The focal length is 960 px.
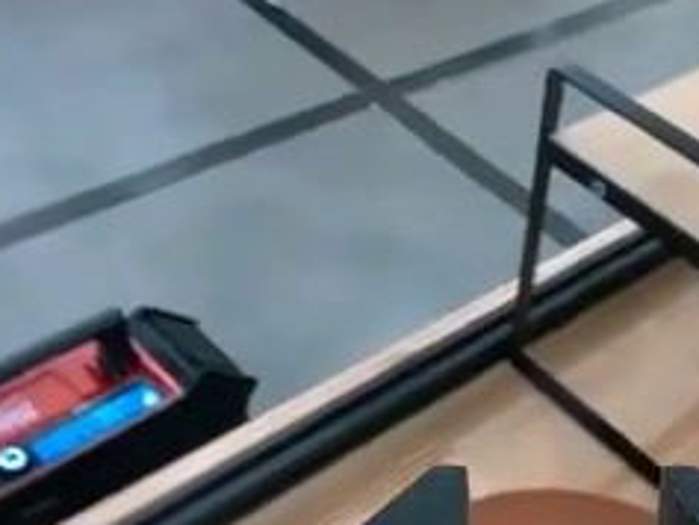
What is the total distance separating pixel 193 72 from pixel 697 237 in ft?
7.016

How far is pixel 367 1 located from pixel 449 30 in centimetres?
26.2

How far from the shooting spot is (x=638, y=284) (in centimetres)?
55.2

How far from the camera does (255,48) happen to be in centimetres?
248.2

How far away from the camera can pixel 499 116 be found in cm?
227.4

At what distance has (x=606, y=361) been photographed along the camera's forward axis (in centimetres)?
50.5

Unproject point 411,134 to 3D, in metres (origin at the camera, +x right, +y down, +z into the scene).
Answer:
(0.148, -0.289, 2.208)

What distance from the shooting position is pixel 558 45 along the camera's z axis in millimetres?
2549

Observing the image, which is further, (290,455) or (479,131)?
(479,131)

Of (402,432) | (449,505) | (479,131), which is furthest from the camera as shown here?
(479,131)

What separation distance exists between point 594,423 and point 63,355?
75.6cm

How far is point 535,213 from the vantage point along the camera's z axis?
0.437m

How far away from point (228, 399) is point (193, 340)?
0.081m

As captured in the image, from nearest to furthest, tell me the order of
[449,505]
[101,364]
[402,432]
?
[449,505]
[402,432]
[101,364]

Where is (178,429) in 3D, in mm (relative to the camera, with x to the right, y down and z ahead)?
(-190, 190, 1109)

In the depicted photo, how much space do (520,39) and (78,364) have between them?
5.863ft

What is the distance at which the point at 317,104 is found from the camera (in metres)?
2.286

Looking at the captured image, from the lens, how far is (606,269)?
539 mm

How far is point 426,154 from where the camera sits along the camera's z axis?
7.042ft

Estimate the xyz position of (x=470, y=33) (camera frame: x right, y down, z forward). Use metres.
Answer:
(0.329, -0.604, 2.574)

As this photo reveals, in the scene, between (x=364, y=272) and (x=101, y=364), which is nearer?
(x=101, y=364)

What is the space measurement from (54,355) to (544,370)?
726 mm

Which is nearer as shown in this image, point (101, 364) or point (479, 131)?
point (101, 364)
